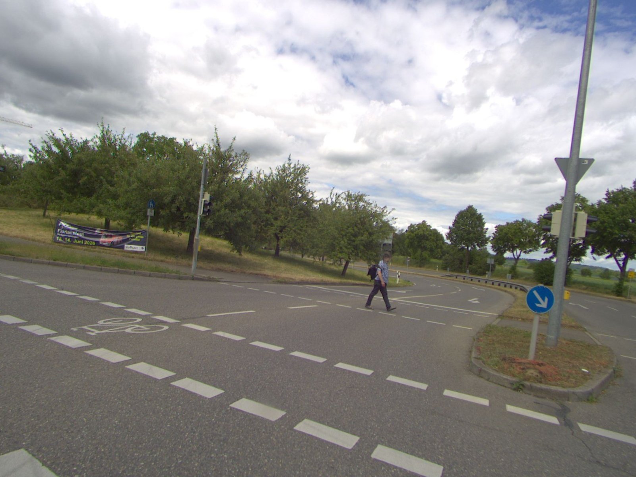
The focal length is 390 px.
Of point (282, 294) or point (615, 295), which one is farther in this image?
point (615, 295)

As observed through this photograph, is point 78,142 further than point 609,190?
No

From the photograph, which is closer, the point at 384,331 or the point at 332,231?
the point at 384,331

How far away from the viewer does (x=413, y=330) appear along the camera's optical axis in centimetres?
921

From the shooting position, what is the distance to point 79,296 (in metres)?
7.77

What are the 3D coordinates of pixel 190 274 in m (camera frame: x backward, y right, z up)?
(-15.14, -5.00, -1.35)

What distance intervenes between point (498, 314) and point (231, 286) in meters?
10.3

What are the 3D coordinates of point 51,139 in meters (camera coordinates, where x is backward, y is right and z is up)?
(-23.24, -16.20, 5.76)

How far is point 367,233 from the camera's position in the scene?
25.9m

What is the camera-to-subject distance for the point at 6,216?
87.7 ft

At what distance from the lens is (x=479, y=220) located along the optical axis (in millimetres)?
69784

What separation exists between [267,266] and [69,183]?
12.4 m

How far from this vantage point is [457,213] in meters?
71.7

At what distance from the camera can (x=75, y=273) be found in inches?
445

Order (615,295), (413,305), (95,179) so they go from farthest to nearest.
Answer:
(615,295) → (95,179) → (413,305)

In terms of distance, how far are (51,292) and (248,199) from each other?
492 inches

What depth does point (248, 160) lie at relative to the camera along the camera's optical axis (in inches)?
870

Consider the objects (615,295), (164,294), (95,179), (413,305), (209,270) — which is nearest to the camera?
(164,294)

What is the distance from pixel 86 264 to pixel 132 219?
6493 millimetres

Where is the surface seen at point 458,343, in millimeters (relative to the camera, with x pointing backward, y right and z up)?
(-8246, 2906, -2104)

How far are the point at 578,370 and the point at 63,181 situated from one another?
81.4ft

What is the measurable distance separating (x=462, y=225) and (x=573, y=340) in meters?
63.6

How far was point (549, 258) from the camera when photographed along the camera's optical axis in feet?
181
